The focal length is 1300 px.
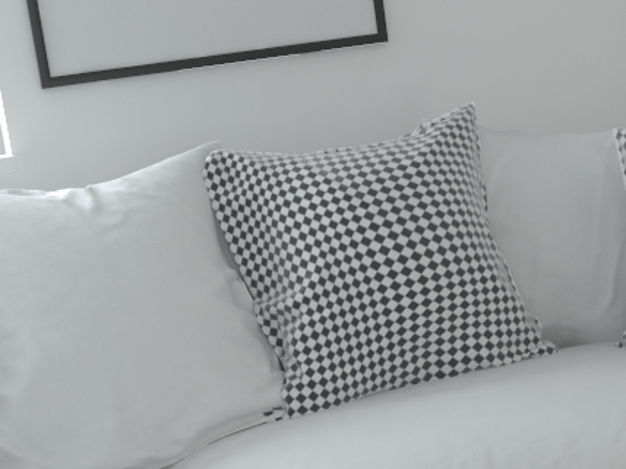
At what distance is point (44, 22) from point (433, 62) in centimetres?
82

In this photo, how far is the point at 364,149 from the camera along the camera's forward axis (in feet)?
7.58

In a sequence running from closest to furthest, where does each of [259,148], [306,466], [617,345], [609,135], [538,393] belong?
1. [306,466]
2. [538,393]
3. [617,345]
4. [609,135]
5. [259,148]

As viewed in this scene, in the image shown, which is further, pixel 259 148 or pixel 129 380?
pixel 259 148

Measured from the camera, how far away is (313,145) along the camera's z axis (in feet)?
8.89

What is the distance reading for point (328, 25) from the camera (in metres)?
2.69

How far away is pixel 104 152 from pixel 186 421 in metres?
0.74

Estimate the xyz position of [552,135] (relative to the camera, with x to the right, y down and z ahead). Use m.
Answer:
(0.45, -0.19, 2.44)

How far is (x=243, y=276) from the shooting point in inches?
87.8

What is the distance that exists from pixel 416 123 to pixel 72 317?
102 centimetres

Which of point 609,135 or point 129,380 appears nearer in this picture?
point 129,380

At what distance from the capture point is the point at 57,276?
206cm

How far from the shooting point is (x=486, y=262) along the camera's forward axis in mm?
2210

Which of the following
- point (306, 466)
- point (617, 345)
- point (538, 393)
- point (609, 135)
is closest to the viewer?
point (306, 466)

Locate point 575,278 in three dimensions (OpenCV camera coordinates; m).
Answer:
(0.47, 0.08, 2.31)

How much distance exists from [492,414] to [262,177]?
0.61 meters

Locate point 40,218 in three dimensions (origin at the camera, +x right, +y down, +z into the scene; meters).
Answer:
(-0.45, -0.03, 2.13)

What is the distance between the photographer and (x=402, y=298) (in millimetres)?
2127

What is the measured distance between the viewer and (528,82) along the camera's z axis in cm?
285

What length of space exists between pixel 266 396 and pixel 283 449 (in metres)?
0.17

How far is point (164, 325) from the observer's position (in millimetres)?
2054

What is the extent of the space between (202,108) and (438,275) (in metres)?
0.72
